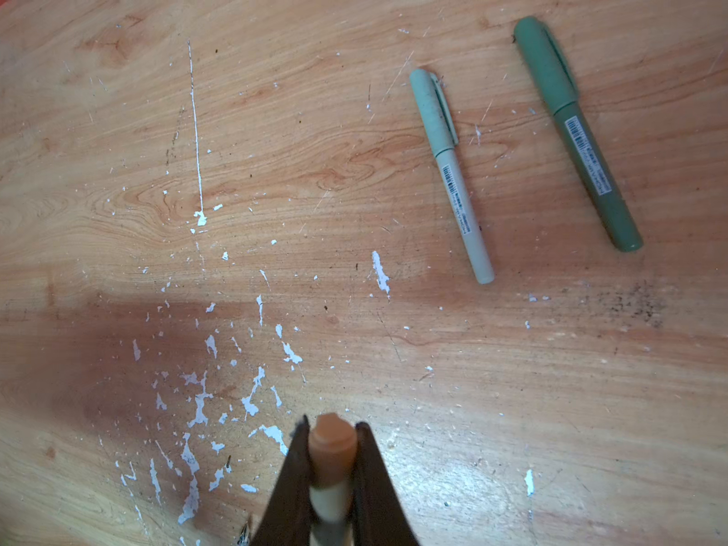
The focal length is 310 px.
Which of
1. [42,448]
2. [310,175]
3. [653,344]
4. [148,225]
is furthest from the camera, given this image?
[42,448]

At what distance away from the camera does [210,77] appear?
0.274 meters

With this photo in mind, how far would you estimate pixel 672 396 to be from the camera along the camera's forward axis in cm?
17.0

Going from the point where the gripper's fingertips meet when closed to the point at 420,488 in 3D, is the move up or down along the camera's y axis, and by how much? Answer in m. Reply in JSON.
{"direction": "down", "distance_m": 0.079}

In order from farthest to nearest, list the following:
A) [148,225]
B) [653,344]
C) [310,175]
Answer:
1. [148,225]
2. [310,175]
3. [653,344]

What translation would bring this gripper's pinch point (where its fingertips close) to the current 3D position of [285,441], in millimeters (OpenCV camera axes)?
(-49, 71, 134)

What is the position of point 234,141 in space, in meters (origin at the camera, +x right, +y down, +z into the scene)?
(-0.117, -0.111, 0.261)

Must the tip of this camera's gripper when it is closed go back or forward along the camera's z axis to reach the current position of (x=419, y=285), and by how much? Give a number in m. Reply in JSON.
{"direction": "forward", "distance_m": 0.112}

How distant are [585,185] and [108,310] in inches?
16.42

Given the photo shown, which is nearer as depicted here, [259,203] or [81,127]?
[259,203]

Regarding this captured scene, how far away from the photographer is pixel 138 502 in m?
0.270

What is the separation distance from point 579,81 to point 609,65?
0.049 feet

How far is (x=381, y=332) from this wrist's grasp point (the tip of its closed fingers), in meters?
0.120

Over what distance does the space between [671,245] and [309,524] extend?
20.8cm

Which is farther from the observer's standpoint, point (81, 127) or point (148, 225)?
point (81, 127)

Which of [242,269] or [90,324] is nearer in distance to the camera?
[242,269]

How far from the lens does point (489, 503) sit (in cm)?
18.9

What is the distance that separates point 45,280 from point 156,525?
0.299 metres

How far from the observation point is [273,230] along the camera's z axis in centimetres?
24.4

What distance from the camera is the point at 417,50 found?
216mm

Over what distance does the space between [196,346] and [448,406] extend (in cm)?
21.1

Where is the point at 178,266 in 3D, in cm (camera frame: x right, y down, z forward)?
(-17.6, -0.6, 27.2)

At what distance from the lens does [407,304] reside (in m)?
0.209

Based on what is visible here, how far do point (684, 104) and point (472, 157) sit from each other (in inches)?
3.96

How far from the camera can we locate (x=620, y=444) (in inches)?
6.86

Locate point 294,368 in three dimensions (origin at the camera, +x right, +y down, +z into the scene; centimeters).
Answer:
(-5.5, 6.8, 23.1)

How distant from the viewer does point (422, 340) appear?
0.673ft
